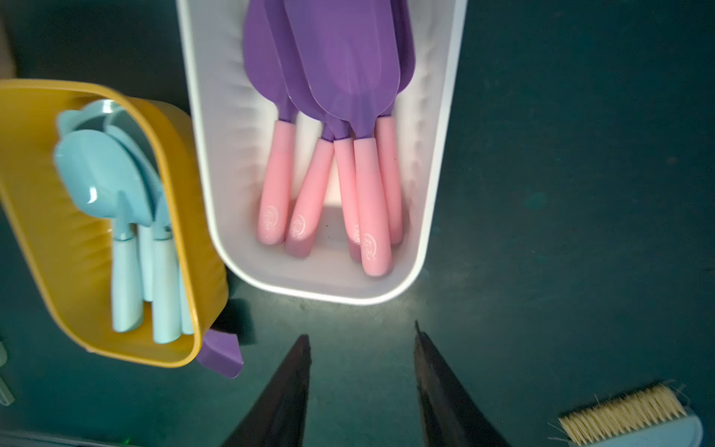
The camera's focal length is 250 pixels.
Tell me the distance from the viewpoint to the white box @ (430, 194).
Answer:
It's roughly 16.3 cm from the lens.
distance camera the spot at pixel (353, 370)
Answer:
Somewhere near 30.7 cm.
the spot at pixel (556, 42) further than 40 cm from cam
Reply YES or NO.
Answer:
NO
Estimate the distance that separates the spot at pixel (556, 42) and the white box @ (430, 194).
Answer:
I get 14.3 cm.
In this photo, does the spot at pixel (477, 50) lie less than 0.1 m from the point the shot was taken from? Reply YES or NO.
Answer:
NO
